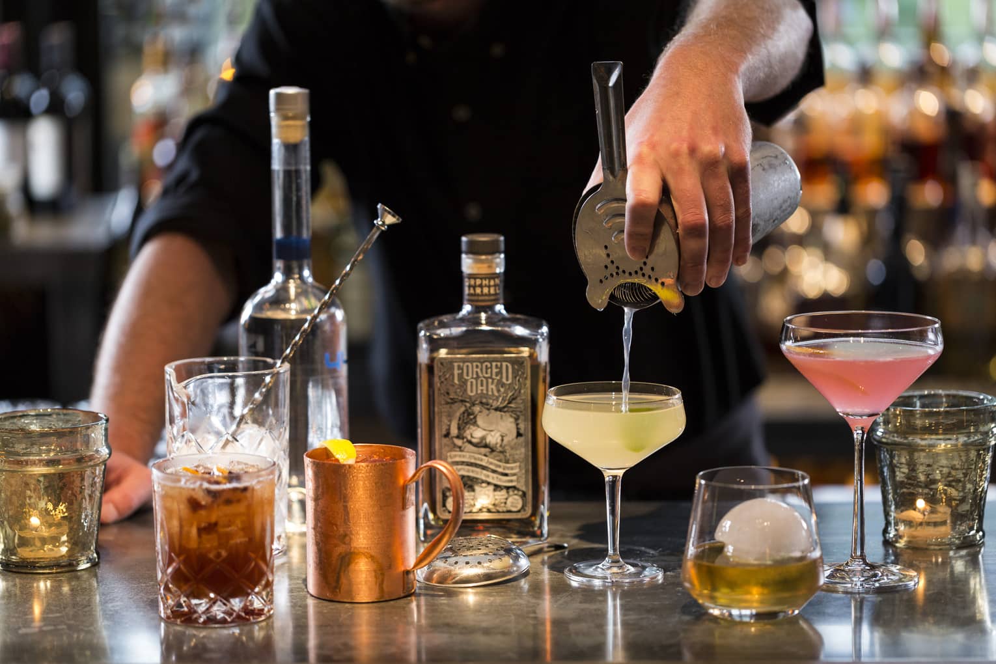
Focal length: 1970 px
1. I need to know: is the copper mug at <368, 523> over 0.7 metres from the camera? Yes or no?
yes
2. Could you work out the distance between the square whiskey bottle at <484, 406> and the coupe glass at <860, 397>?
0.29 metres
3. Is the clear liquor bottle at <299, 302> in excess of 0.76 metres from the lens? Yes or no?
yes
